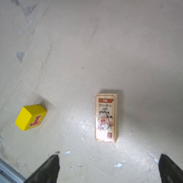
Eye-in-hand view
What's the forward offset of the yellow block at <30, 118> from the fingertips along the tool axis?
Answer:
The yellow block at <30, 118> is 8 cm ahead.
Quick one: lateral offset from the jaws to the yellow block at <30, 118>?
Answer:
Estimate: 11 cm left.
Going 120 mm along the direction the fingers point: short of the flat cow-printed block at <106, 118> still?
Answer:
nope
